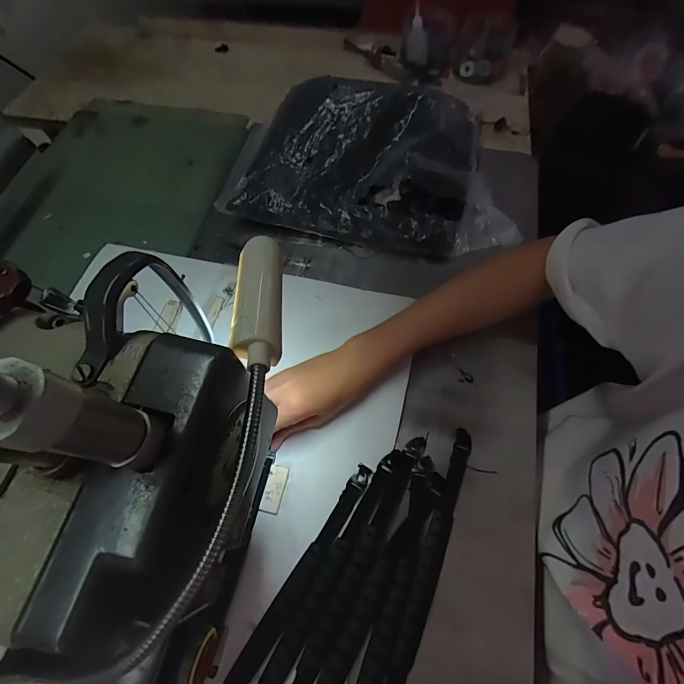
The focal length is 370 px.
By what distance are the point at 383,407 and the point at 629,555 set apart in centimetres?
20.6

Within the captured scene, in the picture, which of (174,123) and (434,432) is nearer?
(434,432)

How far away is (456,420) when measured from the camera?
1.172 feet

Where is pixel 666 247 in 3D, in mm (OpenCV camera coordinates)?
(222, -65, 253)

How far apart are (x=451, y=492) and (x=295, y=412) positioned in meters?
0.157

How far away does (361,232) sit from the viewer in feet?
1.415

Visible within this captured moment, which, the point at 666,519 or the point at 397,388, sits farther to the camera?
the point at 397,388

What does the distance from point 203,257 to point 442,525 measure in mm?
383

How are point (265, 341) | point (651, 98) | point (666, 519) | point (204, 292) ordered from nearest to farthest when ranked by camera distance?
point (265, 341), point (666, 519), point (204, 292), point (651, 98)

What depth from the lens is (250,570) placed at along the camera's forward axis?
31.5 centimetres

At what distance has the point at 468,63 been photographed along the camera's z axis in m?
0.579

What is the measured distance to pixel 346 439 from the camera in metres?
0.350

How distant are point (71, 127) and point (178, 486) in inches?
24.98

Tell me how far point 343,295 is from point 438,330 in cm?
11.6

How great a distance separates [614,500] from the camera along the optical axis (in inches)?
10.93

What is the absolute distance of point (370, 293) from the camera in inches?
16.25

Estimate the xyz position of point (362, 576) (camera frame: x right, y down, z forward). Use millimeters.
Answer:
(17, 189, 298)

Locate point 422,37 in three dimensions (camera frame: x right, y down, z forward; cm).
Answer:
(11.8, -44.3, 53.8)

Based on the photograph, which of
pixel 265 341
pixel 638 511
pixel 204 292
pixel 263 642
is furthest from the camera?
pixel 204 292

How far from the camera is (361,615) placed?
0.289 metres

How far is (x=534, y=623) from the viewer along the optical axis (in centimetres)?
33.9

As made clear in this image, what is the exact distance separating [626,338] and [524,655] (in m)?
0.287

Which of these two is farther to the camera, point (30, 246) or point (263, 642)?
point (30, 246)
